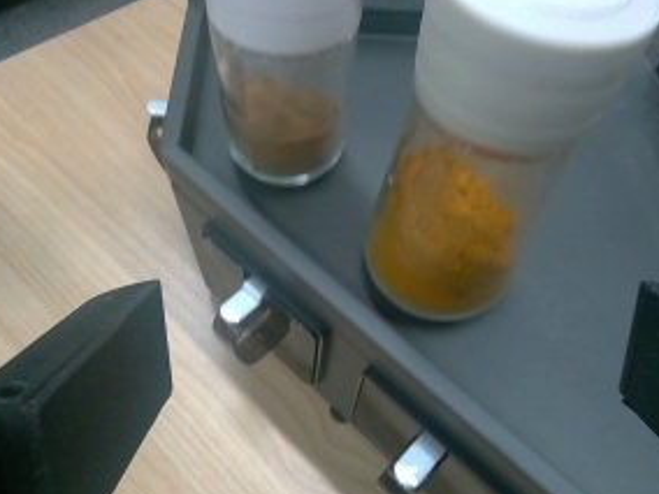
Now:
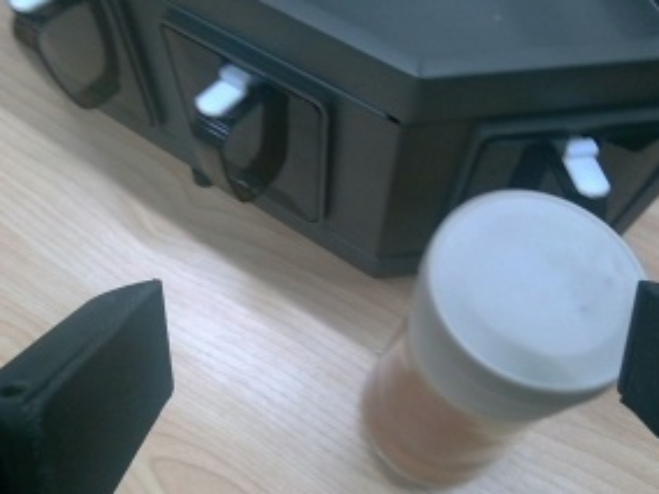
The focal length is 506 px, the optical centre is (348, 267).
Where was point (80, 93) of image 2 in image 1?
[249, 351]
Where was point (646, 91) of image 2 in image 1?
out of view
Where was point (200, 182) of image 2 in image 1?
[335, 417]
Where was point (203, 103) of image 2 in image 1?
[397, 468]
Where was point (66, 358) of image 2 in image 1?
on the gripper
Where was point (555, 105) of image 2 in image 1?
out of view
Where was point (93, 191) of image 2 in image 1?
[237, 413]
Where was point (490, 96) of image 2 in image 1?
out of view
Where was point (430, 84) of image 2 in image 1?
out of view
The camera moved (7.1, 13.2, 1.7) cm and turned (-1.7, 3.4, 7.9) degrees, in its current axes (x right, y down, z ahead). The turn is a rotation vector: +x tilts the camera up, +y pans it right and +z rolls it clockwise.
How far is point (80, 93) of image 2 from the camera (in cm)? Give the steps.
Same point in image 1: (249, 351)
Lens distortion: small
With the camera's turn undone = (249, 351) rotated by (1.7, -3.4, -7.9) degrees = (230, 352)
Parallax in y = 352 - 93 = 259 px
Pixels from centre = 352 - 267 = 85 px
Depth = (focal length · move down - pixels from centre · move ahead) / parallax = (506 · 13.2 - 85 · 1.7) / 259 = (6679.2 - 144.5) / 259 = 6534.7 / 259 = 25.2 cm
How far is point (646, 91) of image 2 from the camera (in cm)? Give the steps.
Same point in image 1: out of view, so can't triangulate
Depth ≈ 17.1 cm
